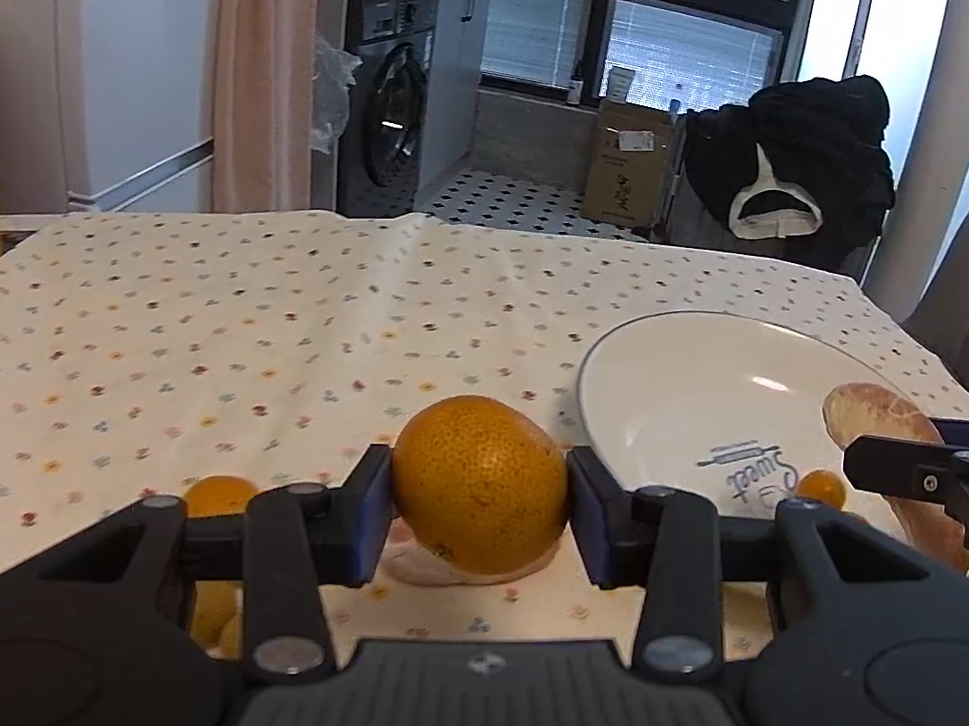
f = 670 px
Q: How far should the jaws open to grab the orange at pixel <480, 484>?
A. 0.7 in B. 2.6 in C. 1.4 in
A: C
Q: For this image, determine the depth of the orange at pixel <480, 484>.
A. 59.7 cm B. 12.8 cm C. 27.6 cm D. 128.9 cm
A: B
